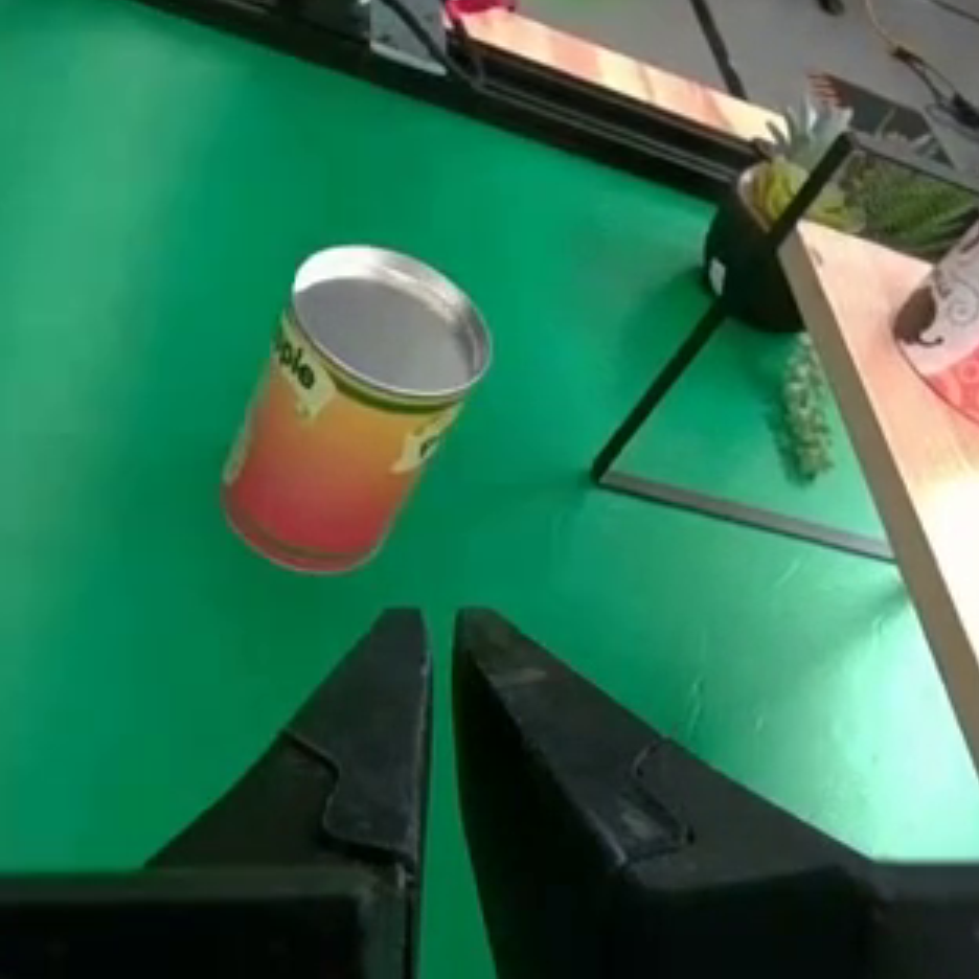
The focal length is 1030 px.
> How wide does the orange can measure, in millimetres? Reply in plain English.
To fit around the orange can, the fingers should spread 61 millimeters.
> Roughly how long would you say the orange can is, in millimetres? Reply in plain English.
Based on the photo, the length of the orange can is estimated at 117 millimeters.
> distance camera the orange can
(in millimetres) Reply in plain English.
The estimated depth of the orange can from the camera is 313 millimeters.
